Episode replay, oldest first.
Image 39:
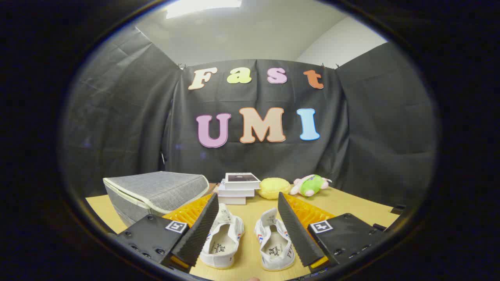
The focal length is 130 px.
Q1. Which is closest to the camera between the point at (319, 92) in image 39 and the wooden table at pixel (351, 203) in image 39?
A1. the wooden table at pixel (351, 203) in image 39

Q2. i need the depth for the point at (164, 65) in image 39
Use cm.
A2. ~78.1 cm

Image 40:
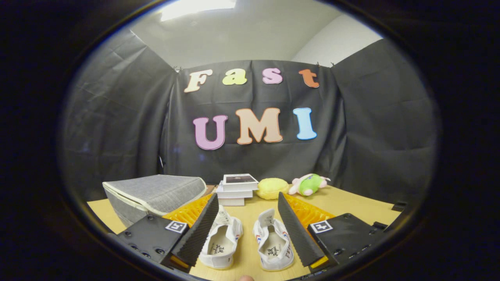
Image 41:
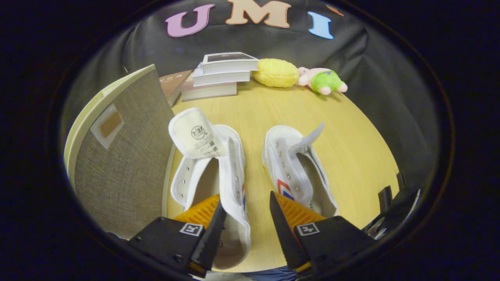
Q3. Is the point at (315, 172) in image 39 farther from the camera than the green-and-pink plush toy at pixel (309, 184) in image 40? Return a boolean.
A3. true

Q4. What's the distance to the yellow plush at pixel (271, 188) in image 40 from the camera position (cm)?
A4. ~55.6 cm

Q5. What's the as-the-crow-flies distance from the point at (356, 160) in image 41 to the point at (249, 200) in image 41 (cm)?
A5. ~26.9 cm

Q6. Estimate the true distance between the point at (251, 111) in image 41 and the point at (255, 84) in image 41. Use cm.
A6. ~16.7 cm

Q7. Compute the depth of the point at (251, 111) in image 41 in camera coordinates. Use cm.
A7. ~30.4 cm

